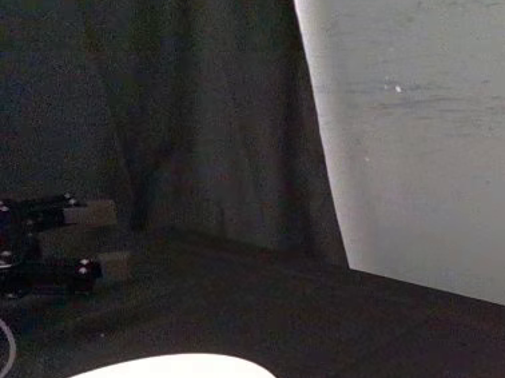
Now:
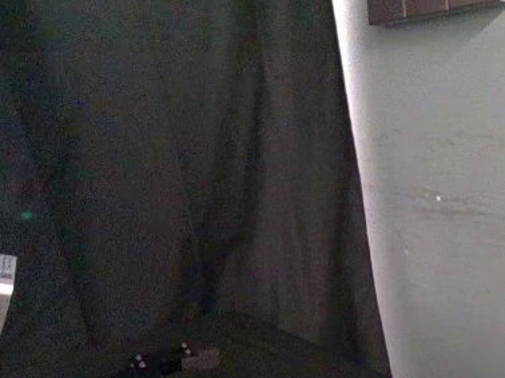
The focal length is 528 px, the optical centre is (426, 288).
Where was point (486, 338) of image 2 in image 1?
[459, 246]
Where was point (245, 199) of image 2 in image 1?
[177, 99]
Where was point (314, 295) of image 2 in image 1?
[266, 213]
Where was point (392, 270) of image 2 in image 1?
[352, 183]
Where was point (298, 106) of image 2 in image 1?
out of view
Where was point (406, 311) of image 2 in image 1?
[370, 229]
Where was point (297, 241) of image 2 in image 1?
[242, 150]
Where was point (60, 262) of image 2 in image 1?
out of view
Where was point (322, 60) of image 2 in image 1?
out of view
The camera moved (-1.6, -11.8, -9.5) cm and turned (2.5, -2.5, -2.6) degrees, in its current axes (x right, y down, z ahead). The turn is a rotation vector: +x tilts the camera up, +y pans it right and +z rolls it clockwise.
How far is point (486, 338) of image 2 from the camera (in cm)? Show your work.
In image 1: (459, 246)
Lens distortion: small
Without the rotation = (459, 246) rotated by (-2.5, 2.5, 2.6) degrees = (483, 271)
Parallax in y = 271 - 338 = -67 px
Pixels from centre = 271 - 288 = -17 px
Depth = (focal length · move down - pixels from centre · move ahead) / parallax = (528 · (-11.8) - (-17) · (-9.5)) / (-67) = (-6230.4 - 161.5) / (-67) = -6391.9 / (-67) = 95.4 cm
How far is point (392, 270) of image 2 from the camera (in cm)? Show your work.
In image 1: (352, 183)
Lens distortion: small
Without the rotation = (352, 183) rotated by (-2.5, 2.5, 2.6) degrees = (380, 205)
Parallax in y = 205 - 270 = -65 px
Pixels from centre = 205 - 288 = -83 px
Depth = (focal length · move down - pixels from centre · move ahead) / parallax = (528 · (-11.8) - (-83) · (-9.5)) / (-65) = (-6230.4 - 788.5) / (-65) = -7018.9 / (-65) = 108.0 cm
